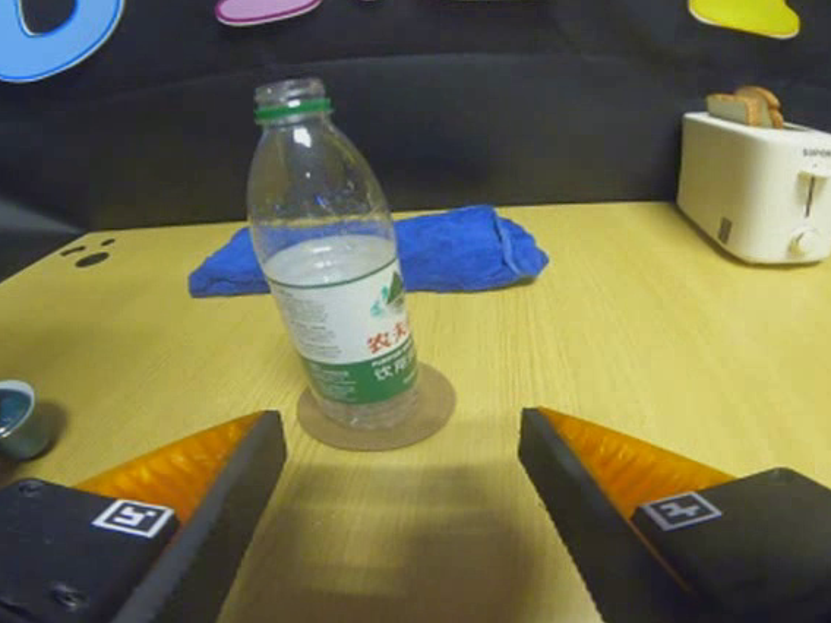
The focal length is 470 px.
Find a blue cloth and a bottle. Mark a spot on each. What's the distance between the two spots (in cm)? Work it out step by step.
Blue cloth: pixel (468, 249), depth ≈ 44.7 cm
Bottle: pixel (318, 205), depth ≈ 19.3 cm
Offset in the image plane ≈ 10.5 cm
Depth offset = 44.7 - 19.3 = 25.4 cm
Straight-line distance = √(offset in the image plane² + depth offset²) = √(10.5² + 25.4²) = 27.5 cm
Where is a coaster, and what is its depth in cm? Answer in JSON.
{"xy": [416, 427], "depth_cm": 25.7}
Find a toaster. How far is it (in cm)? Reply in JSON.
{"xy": [761, 171], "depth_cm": 32.1}
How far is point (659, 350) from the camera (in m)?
0.289
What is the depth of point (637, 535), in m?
0.071
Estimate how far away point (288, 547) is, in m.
0.181
